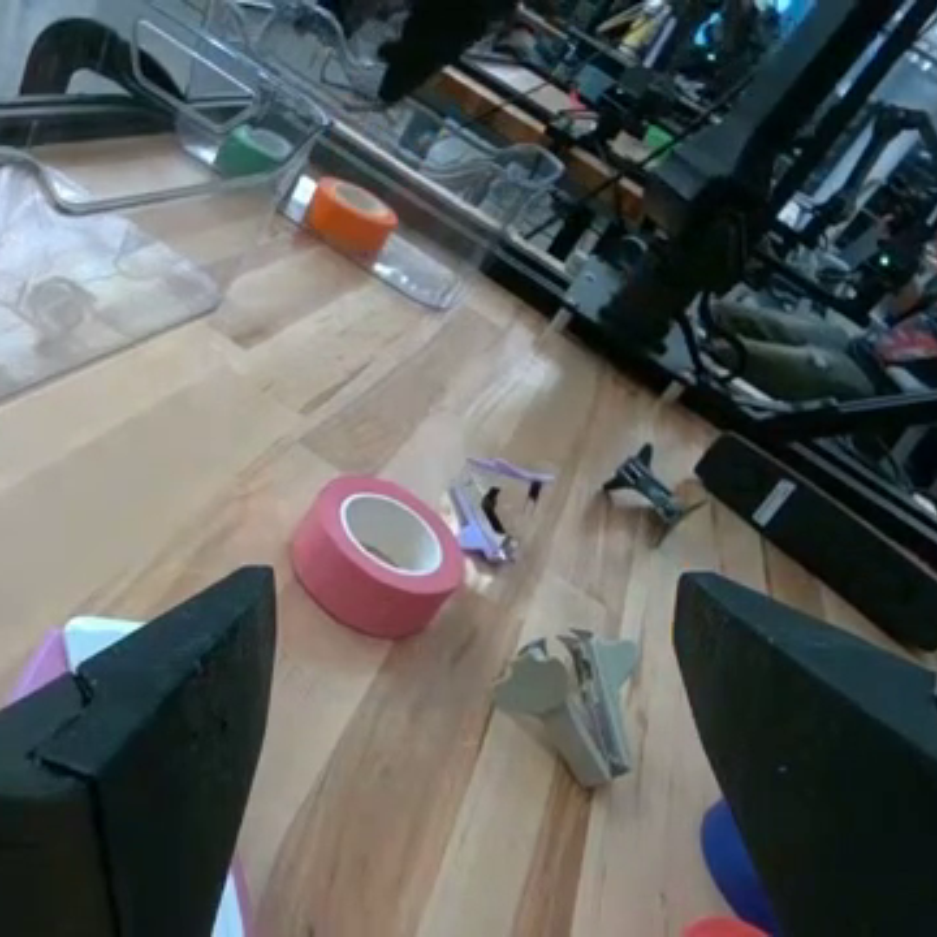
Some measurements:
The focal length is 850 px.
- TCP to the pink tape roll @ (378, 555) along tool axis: 199 mm
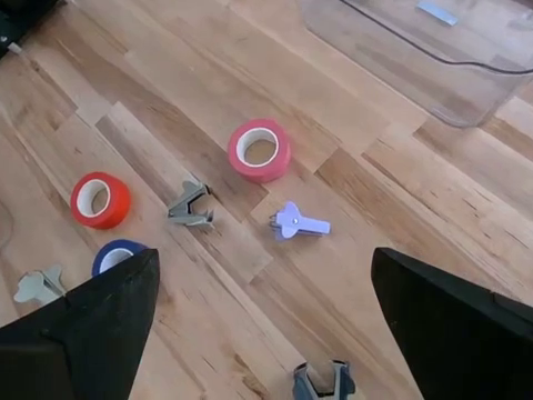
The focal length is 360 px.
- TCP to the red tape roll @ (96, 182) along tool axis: 291 mm
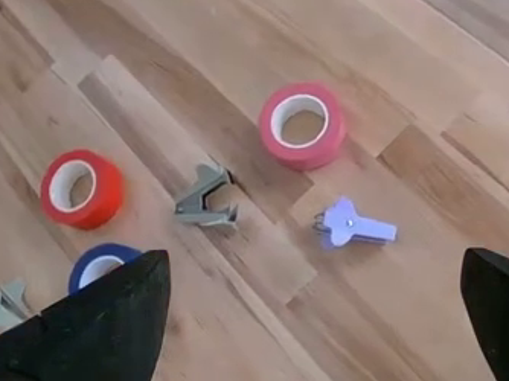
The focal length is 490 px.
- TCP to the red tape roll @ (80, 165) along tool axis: 290 mm
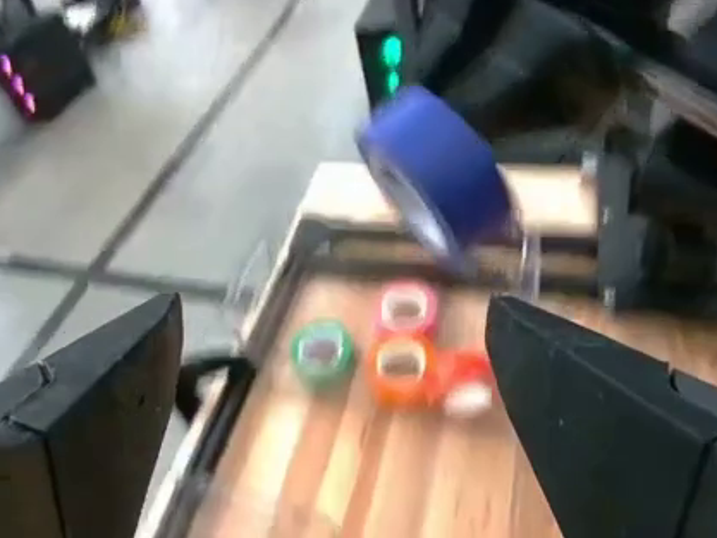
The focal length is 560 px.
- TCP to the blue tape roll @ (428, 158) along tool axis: 80 mm
